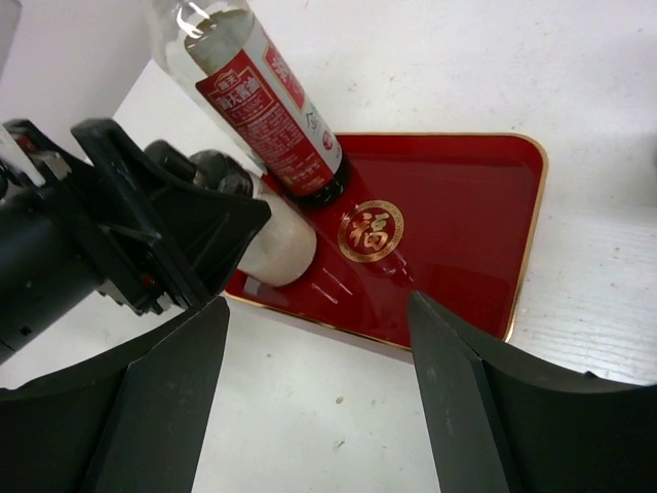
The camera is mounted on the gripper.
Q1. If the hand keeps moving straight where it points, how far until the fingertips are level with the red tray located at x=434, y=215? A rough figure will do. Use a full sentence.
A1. To be level with the red tray, the gripper must still advance 13 cm.

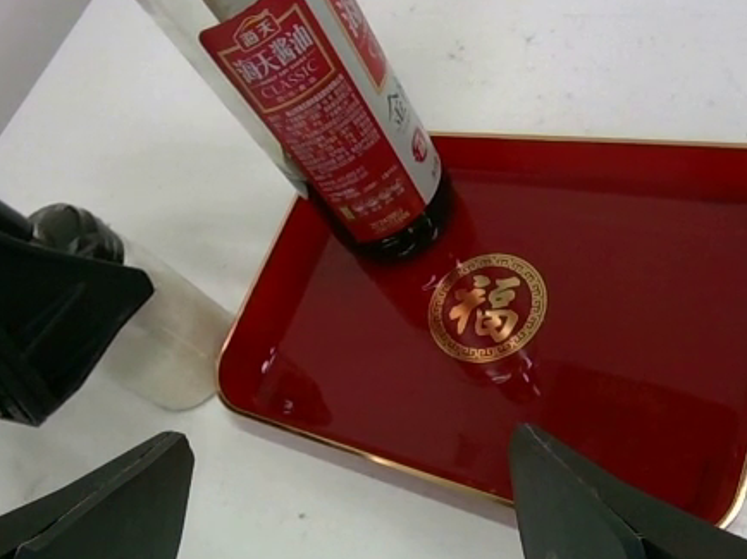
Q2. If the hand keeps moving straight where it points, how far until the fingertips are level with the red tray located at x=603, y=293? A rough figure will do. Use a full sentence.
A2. To be level with the red tray, the gripper must still advance 12 cm.

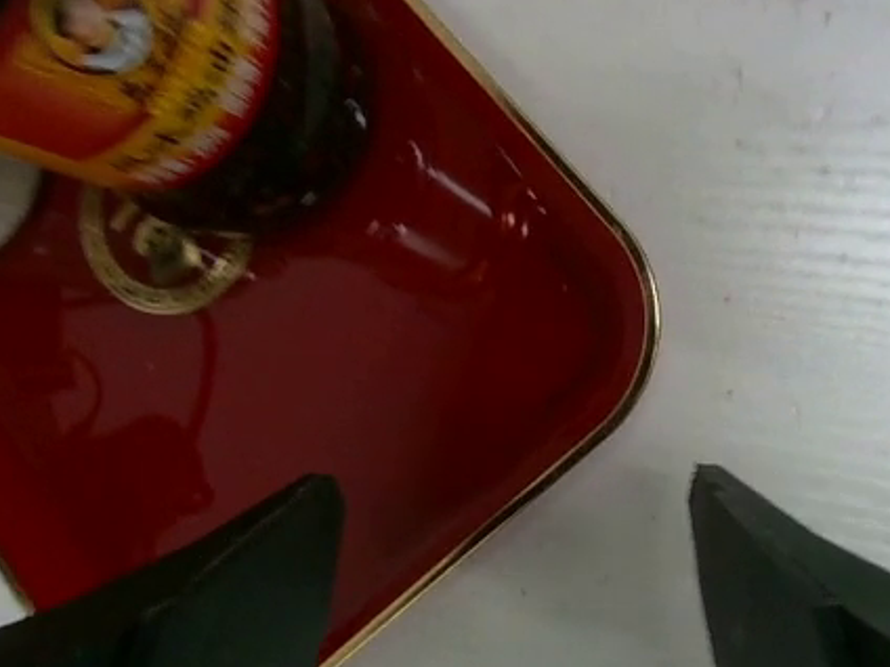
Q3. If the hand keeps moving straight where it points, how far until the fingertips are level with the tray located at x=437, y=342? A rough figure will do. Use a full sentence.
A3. To be level with the tray, the gripper must still advance 5 cm.

